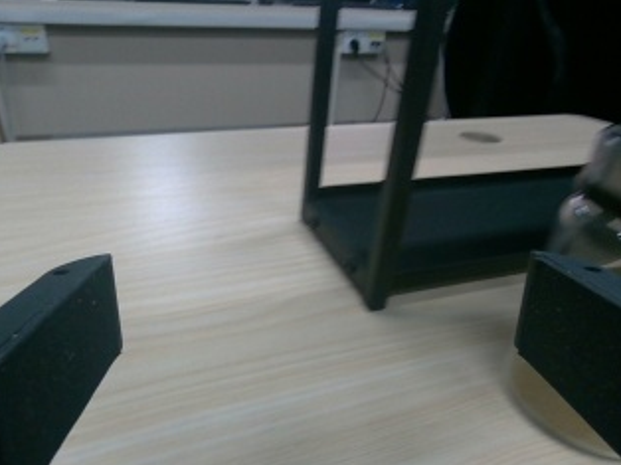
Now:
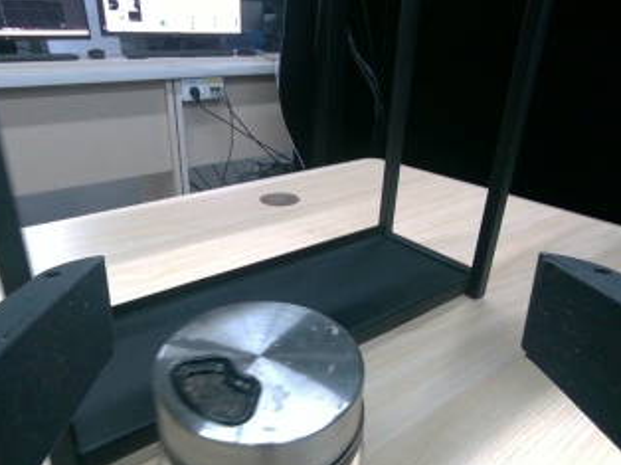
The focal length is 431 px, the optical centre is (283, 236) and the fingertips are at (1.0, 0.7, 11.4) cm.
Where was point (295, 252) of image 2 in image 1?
[526, 171]
